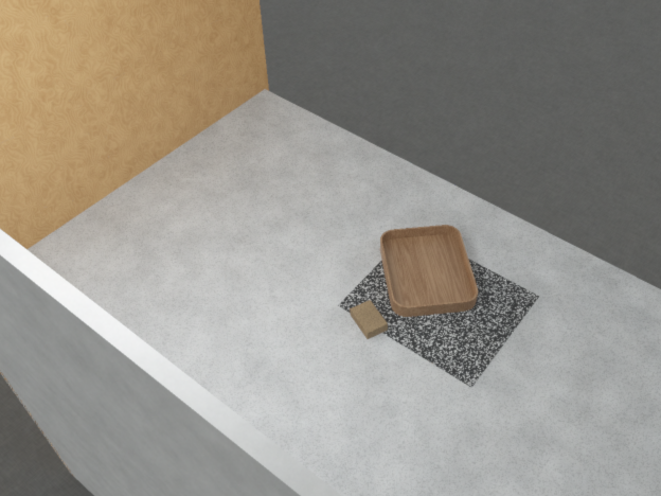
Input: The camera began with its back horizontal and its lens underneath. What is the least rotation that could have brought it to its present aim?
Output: 42 deg.
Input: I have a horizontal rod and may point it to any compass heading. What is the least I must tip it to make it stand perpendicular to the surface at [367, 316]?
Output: 90 deg.
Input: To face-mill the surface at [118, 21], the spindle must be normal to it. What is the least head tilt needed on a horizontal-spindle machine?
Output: 0 deg.
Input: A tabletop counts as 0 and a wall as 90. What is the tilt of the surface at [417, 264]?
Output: 0 deg.
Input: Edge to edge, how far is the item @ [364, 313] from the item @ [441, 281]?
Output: 1.1 inches.
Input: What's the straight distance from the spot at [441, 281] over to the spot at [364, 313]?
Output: 6.0 inches.
